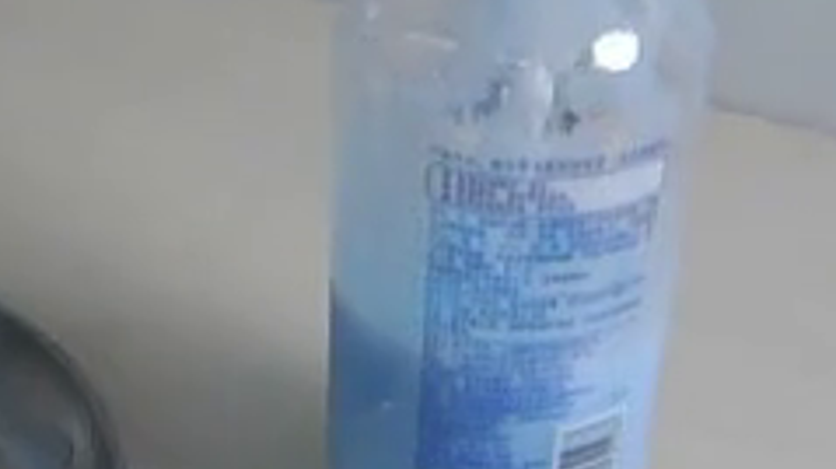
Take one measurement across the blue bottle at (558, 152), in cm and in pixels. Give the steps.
Physical size ≈ 8.1 cm
Edge pixels: (335, 121), (685, 171)
Size in the image = √((685 − 335)² + (171 − 121)²) = 354 px
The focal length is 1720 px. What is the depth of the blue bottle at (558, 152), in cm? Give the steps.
Depth = focal length × physical size ÷ size in the image = 1720 × 8.1 ÷ 354 = 39.4 cm
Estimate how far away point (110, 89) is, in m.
0.690
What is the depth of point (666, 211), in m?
0.398
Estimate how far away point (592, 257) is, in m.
0.389
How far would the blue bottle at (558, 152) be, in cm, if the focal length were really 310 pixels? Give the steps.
Depth = focal length × physical size ÷ size in the image = 310 × 8.1 ÷ 354 = 7.1 cm
